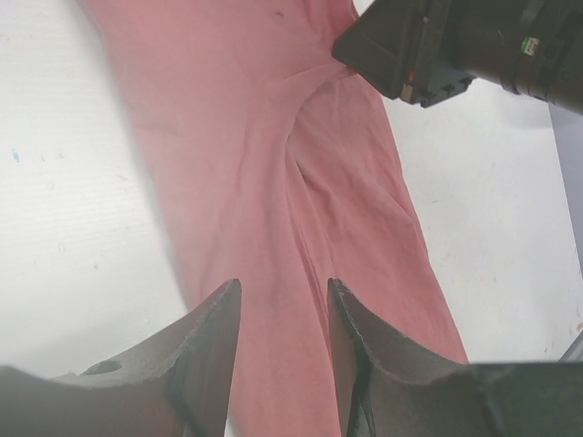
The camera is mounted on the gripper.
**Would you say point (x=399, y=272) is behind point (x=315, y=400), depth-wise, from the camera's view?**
Yep

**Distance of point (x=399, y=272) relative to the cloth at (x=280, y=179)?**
Looks like 14.1 cm.

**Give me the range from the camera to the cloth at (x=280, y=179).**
Depth: 25.2 cm.

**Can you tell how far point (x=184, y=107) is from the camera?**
I'd say 22.8 cm.

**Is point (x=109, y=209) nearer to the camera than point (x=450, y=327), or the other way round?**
The nearer one is point (x=109, y=209).

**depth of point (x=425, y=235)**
Maybe 37.1 cm.

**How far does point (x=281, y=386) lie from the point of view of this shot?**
I'd estimate 24.2 cm.

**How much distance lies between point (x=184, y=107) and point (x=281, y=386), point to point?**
Close to 18.1 cm.

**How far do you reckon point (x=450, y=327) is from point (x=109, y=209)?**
Around 31.0 cm.

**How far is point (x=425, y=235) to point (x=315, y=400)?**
Straight line: 19.7 cm.

